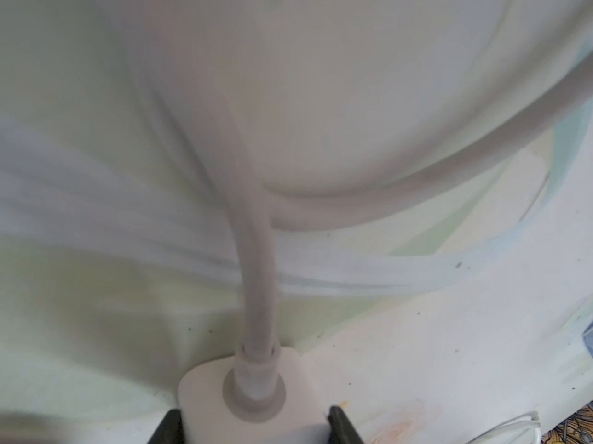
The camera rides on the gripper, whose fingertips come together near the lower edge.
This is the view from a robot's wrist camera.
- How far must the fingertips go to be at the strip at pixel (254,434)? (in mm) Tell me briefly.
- Estimated at 16 millimetres.
